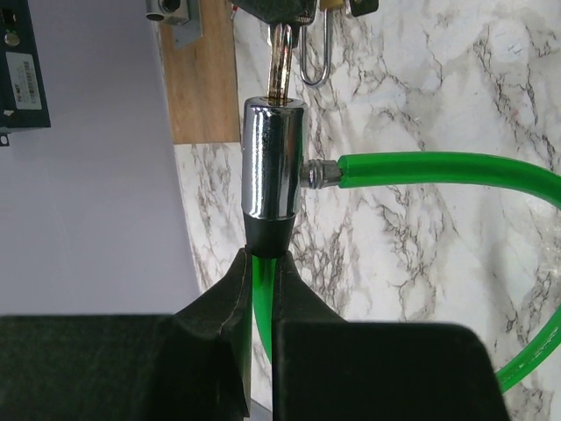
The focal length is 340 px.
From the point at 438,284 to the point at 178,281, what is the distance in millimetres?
566

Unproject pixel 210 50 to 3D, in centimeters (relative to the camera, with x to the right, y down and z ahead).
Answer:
(-11.6, -26.5, 55.0)

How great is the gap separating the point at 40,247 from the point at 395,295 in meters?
0.578

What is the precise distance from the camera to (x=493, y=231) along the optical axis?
309mm

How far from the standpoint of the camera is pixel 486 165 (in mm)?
135

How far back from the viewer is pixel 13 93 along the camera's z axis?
317 millimetres

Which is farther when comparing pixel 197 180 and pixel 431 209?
pixel 197 180

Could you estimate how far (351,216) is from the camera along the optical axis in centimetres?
42.4

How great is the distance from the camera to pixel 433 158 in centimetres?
13.0

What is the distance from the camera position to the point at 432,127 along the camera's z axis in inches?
13.06

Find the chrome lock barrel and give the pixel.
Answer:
(273,158)

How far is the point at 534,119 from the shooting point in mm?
272

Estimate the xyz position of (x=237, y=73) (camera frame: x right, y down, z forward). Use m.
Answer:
(-0.070, -0.219, 0.529)

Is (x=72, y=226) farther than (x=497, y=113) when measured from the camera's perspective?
Yes

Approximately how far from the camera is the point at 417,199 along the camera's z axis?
357 millimetres

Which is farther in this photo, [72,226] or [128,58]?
[128,58]

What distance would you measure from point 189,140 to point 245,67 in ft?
0.663

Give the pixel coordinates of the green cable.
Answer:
[421, 171]

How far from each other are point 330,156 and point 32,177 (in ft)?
1.652
